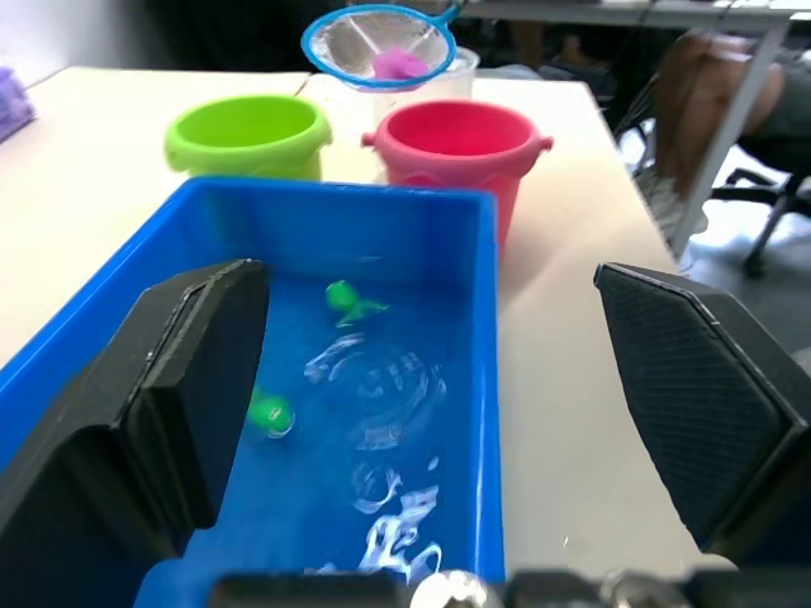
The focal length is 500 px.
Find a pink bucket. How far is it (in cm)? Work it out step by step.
Position in the image: (454, 145)
Endpoints: (394, 111), (518, 187)
Size in pixels = √((518 - 394)² + (187 - 111)²) = 145 px
Physical size ≈ 9.9 cm
Distance from the camera = focal length · physical size / size in pixels = 500 · 9.9 / 145 = 34.1 cm
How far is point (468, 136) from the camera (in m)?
0.366
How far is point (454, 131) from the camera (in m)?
0.363
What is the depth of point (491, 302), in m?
0.221
